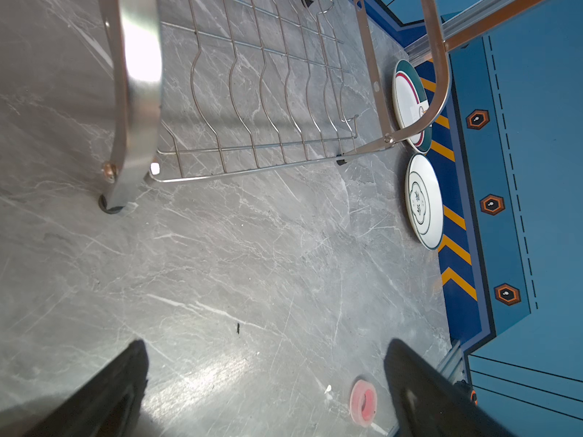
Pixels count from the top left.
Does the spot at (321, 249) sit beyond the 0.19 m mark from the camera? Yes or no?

Yes.

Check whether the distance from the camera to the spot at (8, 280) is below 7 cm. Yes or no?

No.

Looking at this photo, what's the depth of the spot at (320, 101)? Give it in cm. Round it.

37 cm.

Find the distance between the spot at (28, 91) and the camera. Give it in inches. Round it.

6 in.

